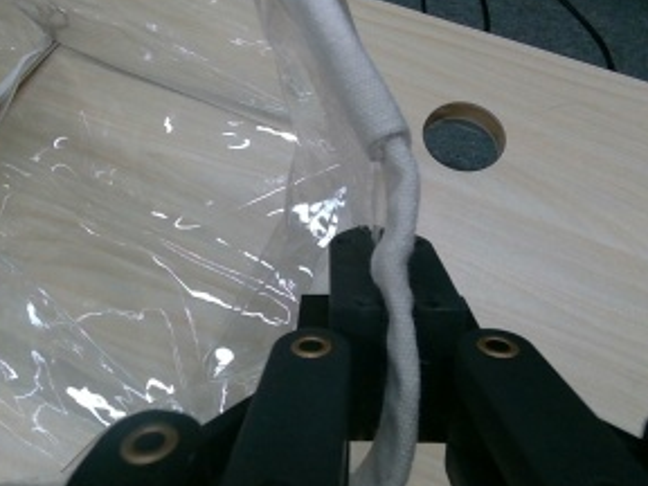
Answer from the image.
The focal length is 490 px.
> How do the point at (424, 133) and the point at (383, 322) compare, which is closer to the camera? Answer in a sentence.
The point at (383, 322) is closer.
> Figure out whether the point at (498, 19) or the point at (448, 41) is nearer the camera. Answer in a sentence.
The point at (448, 41) is closest.
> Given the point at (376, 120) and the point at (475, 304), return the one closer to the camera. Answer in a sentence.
The point at (376, 120) is in front.
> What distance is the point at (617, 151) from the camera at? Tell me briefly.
28.8 cm from the camera.
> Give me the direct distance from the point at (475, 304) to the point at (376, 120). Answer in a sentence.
The distance is about 19.7 cm.
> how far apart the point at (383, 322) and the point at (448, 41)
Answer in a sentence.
The distance is about 29.5 cm.
